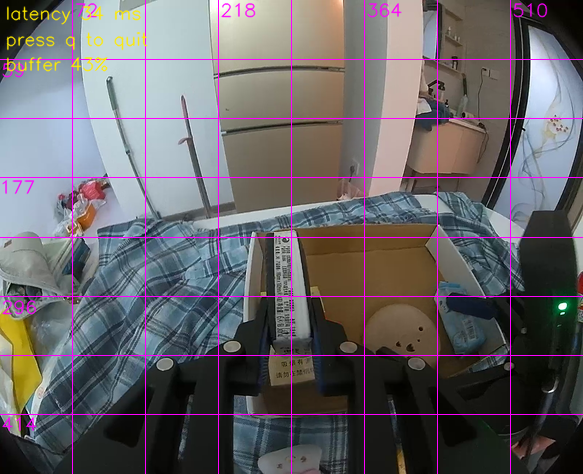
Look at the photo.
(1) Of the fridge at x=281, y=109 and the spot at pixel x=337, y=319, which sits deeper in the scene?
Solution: fridge at x=281, y=109
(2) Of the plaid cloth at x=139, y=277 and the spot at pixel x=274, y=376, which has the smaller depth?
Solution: spot at pixel x=274, y=376
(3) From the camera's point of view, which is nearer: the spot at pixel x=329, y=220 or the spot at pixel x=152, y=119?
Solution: spot at pixel x=329, y=220
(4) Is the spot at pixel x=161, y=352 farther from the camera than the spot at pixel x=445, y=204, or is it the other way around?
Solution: spot at pixel x=445, y=204
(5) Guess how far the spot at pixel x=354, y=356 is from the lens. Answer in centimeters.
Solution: 7.2
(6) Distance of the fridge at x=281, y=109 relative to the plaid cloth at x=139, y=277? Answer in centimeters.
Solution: 81.9
